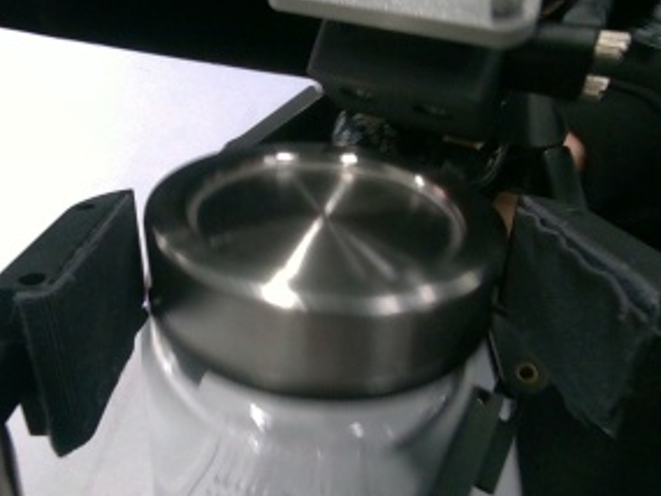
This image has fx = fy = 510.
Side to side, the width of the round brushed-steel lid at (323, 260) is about 61 mm.
